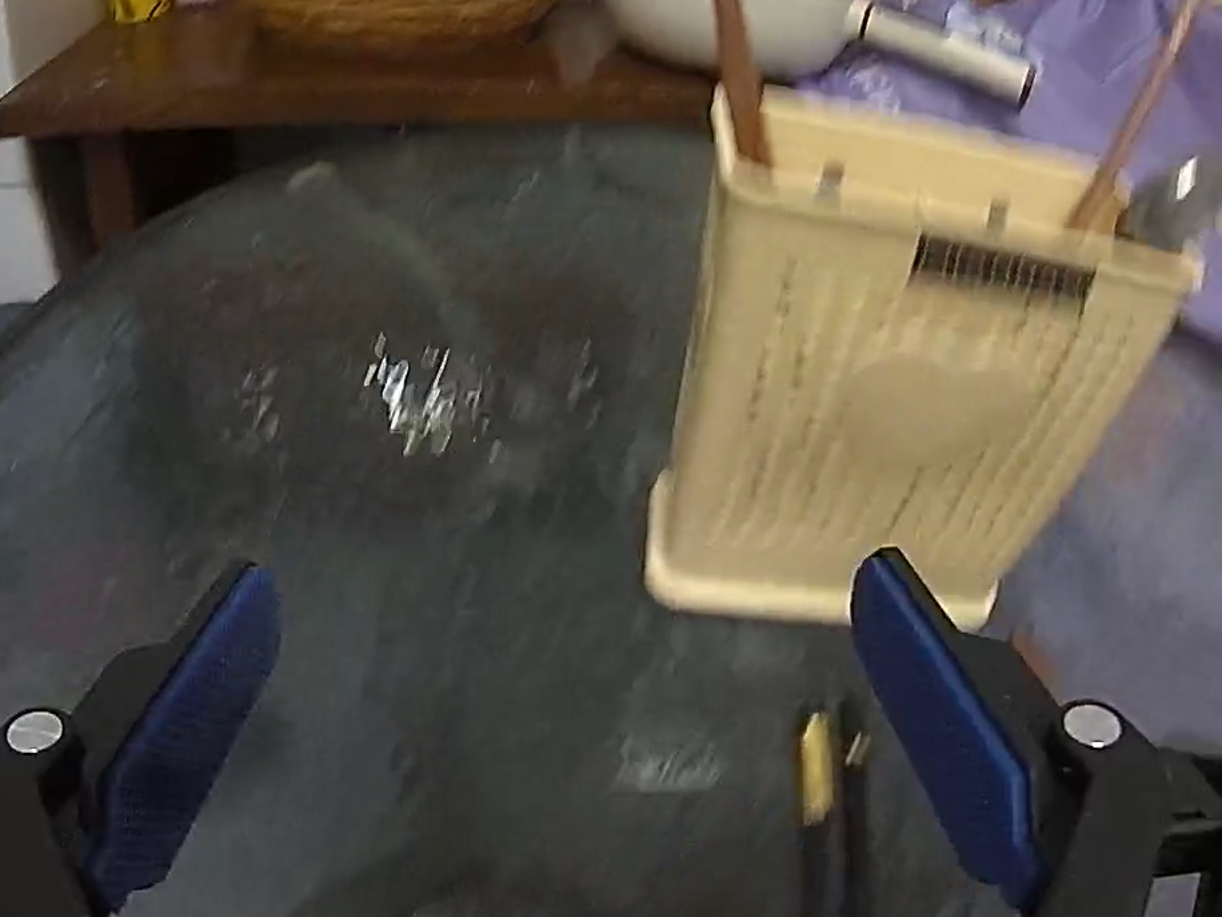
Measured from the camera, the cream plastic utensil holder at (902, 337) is eight inches away.
